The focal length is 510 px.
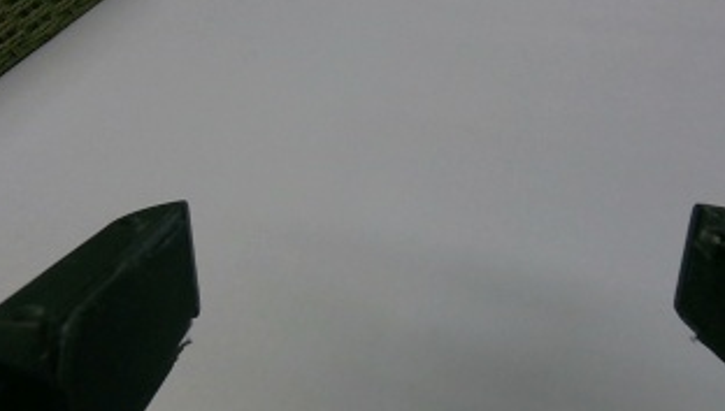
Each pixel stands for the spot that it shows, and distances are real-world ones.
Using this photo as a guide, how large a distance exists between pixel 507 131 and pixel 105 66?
26.2 centimetres

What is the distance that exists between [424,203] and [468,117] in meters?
0.055

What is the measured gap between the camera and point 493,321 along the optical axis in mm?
182

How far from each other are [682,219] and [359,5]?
228 millimetres

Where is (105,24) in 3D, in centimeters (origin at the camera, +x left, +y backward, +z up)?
(18.5, -36.8, 13.1)

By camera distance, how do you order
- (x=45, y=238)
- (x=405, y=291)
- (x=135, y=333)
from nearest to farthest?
1. (x=135, y=333)
2. (x=405, y=291)
3. (x=45, y=238)

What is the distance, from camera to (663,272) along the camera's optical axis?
7.06 inches

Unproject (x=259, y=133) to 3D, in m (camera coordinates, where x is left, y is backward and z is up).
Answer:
(0.053, -0.266, 0.038)

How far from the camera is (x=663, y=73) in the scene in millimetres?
237

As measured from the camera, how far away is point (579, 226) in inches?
7.77

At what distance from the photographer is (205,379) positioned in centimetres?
19.1

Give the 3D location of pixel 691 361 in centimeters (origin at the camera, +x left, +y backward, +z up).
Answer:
(-10.8, -16.0, -5.1)

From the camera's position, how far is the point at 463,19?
29.3 centimetres

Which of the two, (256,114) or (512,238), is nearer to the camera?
(512,238)

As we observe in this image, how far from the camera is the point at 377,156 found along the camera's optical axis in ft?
0.788

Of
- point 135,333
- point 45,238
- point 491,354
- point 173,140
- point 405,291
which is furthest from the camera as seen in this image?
point 173,140

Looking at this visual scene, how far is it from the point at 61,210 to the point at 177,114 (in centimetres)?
7.7

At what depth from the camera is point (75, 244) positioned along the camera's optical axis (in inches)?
9.60

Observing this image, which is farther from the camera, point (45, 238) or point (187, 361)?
point (45, 238)

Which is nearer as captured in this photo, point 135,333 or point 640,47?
point 135,333

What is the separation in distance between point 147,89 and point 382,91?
14.7 cm

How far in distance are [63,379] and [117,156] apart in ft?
0.799

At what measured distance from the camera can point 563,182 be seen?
0.692 feet
